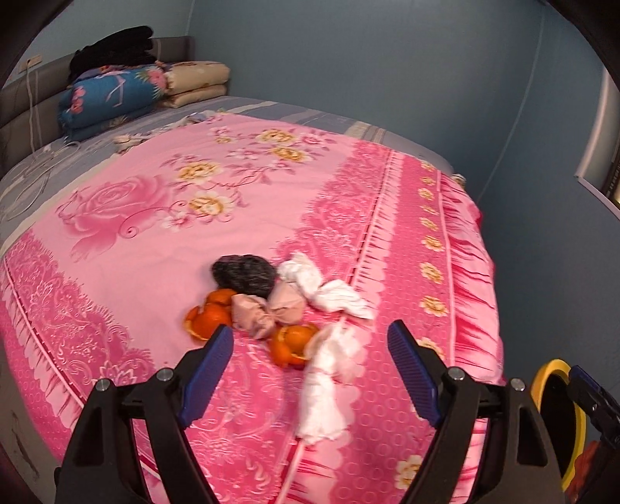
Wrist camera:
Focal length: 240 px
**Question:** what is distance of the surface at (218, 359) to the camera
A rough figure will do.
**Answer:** 10 centimeters, roughly.

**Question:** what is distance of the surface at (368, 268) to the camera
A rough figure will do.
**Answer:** 39 centimeters, roughly.

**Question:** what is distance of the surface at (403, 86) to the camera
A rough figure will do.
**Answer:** 110 centimeters, roughly.

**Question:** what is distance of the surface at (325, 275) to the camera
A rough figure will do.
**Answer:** 36 centimeters, roughly.

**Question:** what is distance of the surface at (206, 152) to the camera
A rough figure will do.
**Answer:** 59 centimeters, roughly.

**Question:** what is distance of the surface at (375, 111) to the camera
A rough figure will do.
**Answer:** 129 centimeters, roughly.

